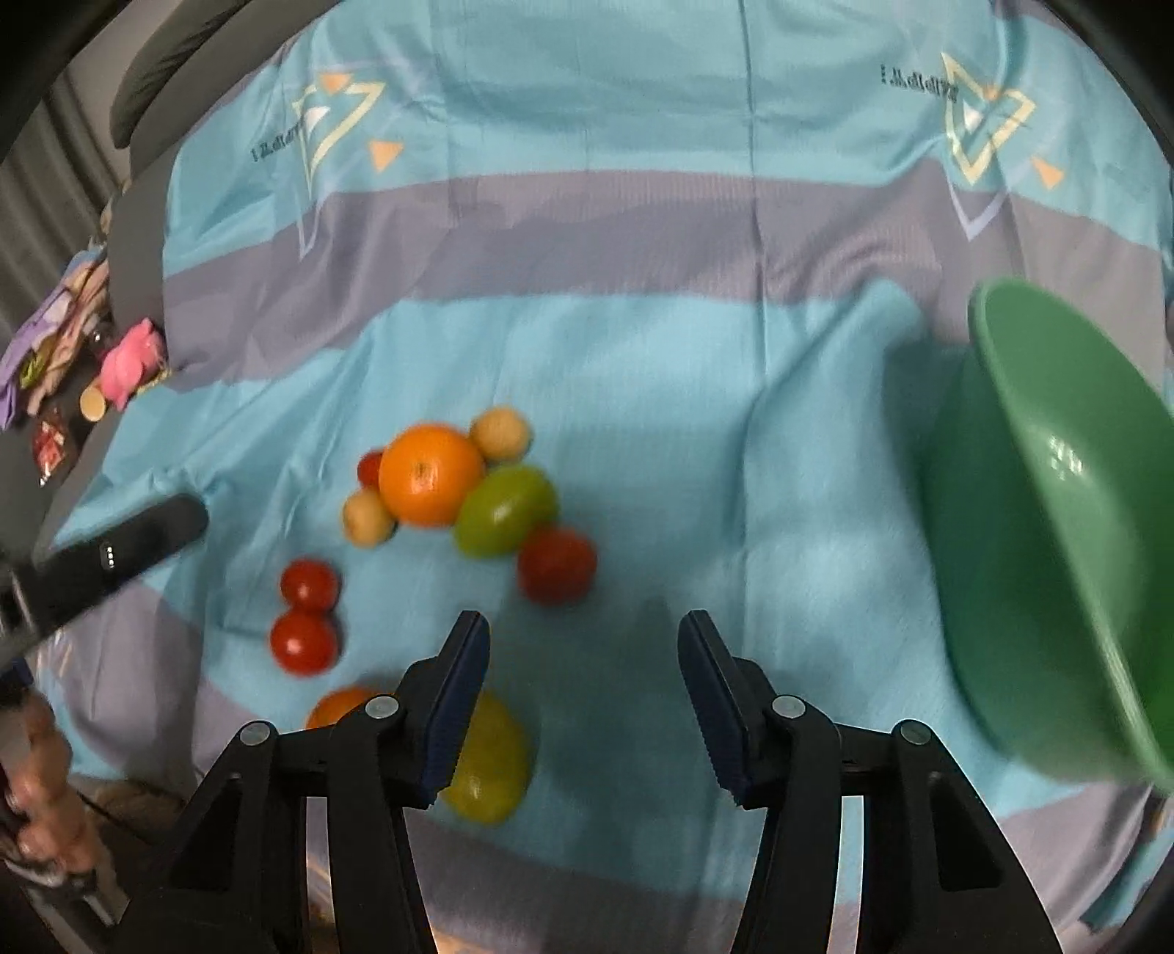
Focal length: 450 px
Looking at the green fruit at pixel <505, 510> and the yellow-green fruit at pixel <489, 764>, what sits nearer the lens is the yellow-green fruit.
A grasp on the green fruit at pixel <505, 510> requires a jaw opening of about 27 millimeters.
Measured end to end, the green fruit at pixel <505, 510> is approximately 44 millimeters.
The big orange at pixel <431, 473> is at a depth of 168 millimeters.
